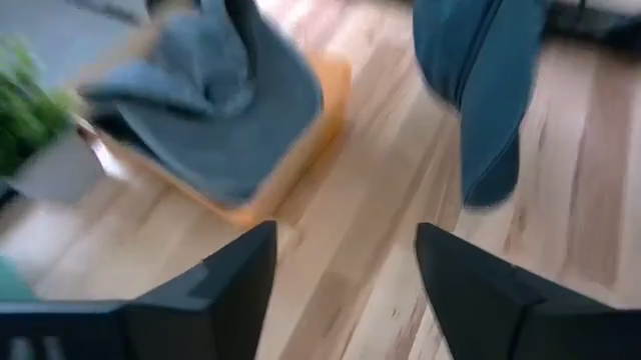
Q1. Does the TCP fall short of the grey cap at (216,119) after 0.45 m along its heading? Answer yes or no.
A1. no

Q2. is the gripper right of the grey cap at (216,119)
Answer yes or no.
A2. yes

